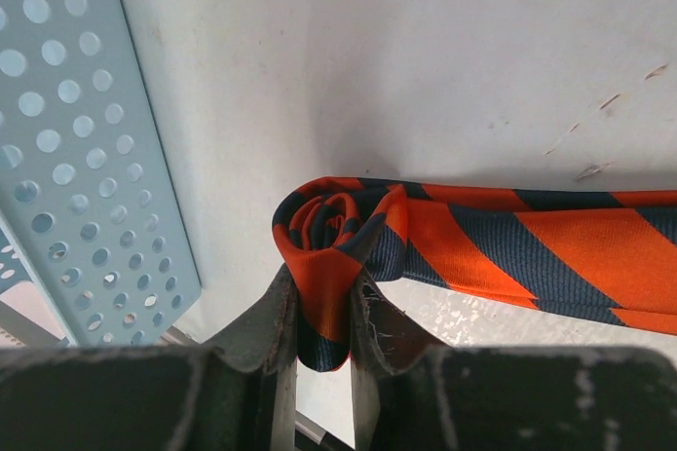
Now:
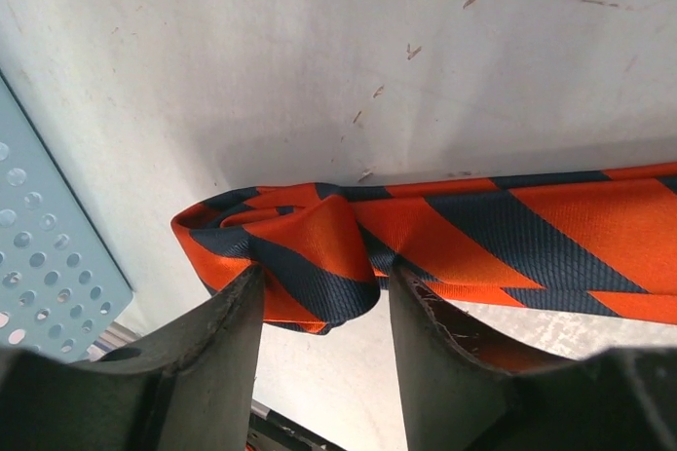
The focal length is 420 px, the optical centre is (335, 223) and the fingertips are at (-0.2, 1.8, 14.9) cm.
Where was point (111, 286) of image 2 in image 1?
[190, 294]
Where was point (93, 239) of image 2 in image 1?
[181, 239]
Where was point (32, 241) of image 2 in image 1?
[134, 240]
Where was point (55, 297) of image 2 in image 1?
[142, 301]
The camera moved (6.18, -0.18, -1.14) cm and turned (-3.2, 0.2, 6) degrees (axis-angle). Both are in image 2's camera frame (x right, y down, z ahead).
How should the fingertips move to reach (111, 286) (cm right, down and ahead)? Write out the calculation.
In image 1: (190, 294)
Lens distortion: small
Without the rotation = (190, 294) rotated by (3.2, -0.2, -6) degrees = (197, 285)
Shift in x = 197 - 111 = 86 px
Pixels from centre = 197 - 335 = -138 px
Depth = (focal length * move right - pixels from centre * move ahead) / shift = (420 * 6.18 - (-138) * (-1.14)) / 86 = (2595.6 - 157.32) / 86 = 2438.28 / 86 = 28.4 cm
Right of the camera = (x - centre x) * depth / focal length = (111 - 335) * 28.4 / 420 = -15.1 cm
Down from the camera = (y - centre y) * depth / focal length = (286 - 223) * 28.4 / 420 = 4.3 cm
Offset = (right, down, depth) - fingertips = (-15.1, 4.3, 28.4) - (-0.2, 1.8, 14.9) = (-14.9, 2.5, 13.5) cm
Between the fingers? no
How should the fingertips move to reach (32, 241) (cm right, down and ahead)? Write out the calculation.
In image 1: (134, 240)
Lens distortion: small
Without the rotation = (134, 240) rotated by (3.2, -0.2, -6) degrees = (134, 238)
Shift in x = 134 - 32 = 102 px
Pixels from centre = 134 - 335 = -201 px
Depth = (focal length * move right - pixels from centre * move ahead) / shift = (420 * 6.18 - (-201) * (-1.14)) / 102 = (2595.6 - 229.14) / 102 = 2366.46 / 102 = 23.2 cm
Right of the camera: about -16.9 cm
Down from the camera: about 1.0 cm
Offset = (right, down, depth) - fingertips = (-16.9, 1.0, 23.2) - (-0.2, 1.8, 14.9) = (-16.7, -0.8, 8.3) cm
Between the fingers? no
